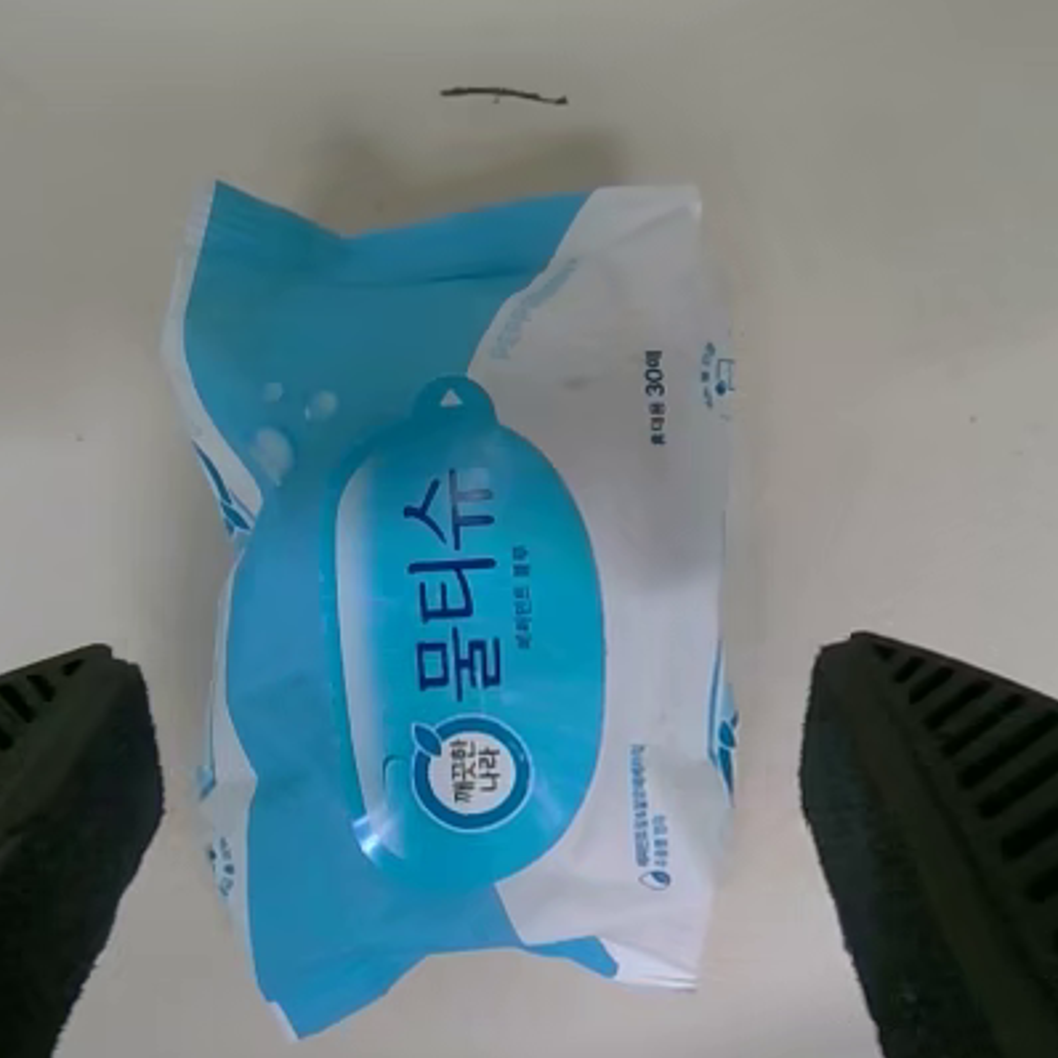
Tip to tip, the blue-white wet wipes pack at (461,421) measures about 0.117m.
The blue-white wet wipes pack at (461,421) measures 0.076m across.
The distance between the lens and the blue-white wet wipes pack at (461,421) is 0.147m.
